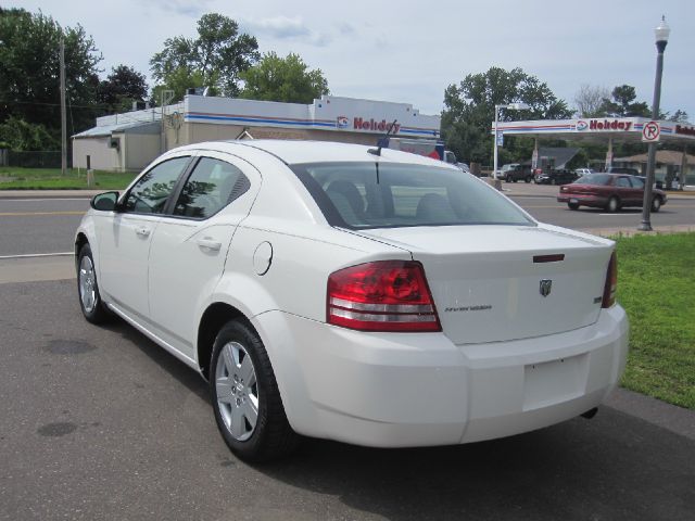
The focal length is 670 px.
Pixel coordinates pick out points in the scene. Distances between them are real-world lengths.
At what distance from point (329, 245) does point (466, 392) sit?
877mm

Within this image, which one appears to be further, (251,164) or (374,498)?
(251,164)

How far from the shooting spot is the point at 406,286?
2.84 m

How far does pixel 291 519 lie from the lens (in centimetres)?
292

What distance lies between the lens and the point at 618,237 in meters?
13.9

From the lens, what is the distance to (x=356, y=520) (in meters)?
2.93

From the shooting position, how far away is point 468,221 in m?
3.67

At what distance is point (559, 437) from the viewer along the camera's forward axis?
394 cm

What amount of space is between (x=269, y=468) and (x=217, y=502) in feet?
1.25

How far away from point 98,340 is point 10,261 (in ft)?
15.1

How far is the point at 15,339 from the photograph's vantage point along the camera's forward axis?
215 inches

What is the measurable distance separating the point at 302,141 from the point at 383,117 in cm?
4378

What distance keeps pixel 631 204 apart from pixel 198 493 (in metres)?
25.7

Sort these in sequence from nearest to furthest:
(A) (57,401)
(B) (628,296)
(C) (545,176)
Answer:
(A) (57,401) → (B) (628,296) → (C) (545,176)

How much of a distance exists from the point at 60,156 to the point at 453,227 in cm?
5236

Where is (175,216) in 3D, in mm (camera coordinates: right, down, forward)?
(-1120, -286, 4328)

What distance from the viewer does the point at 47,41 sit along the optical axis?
55344 mm

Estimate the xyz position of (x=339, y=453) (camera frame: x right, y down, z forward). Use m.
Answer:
(-0.04, 1.05, 3.61)

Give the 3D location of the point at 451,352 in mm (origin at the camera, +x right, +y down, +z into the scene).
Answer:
(439, 389, 2818)

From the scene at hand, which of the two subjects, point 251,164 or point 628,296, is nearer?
point 251,164

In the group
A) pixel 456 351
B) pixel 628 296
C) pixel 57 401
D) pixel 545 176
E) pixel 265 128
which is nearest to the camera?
pixel 456 351

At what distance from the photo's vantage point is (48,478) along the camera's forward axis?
126 inches

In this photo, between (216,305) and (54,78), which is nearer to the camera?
(216,305)
